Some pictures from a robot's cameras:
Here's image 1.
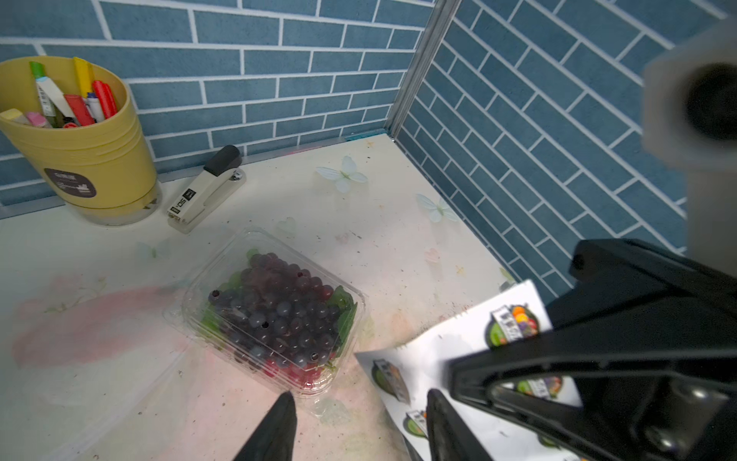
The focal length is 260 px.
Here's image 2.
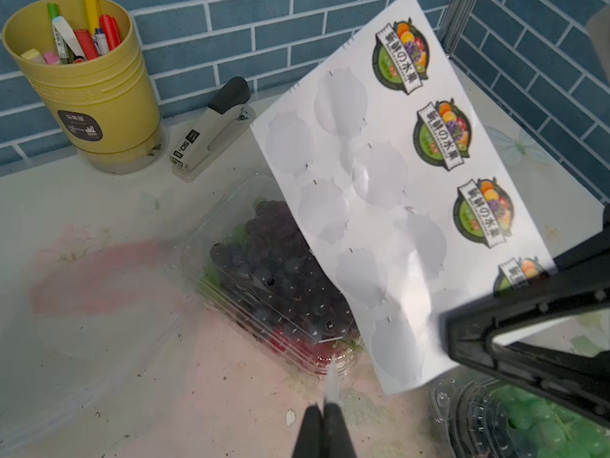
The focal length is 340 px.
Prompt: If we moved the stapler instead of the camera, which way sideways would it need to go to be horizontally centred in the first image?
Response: Right

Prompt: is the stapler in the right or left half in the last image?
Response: Left

